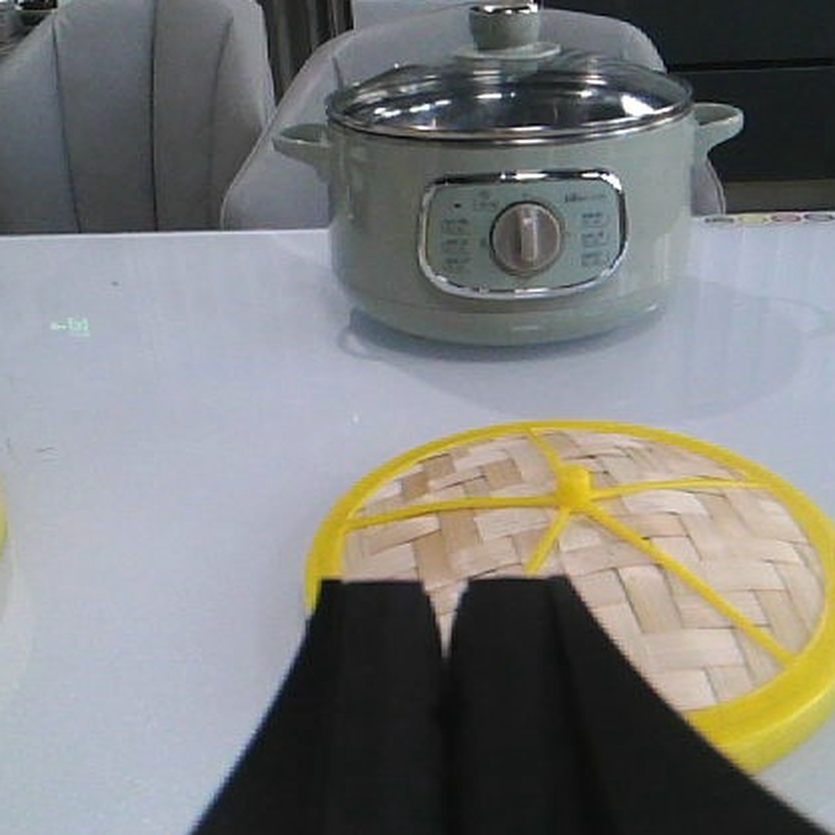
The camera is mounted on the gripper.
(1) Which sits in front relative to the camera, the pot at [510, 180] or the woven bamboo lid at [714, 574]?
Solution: The woven bamboo lid
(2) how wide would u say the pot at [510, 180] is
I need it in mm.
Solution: About 258 millimeters
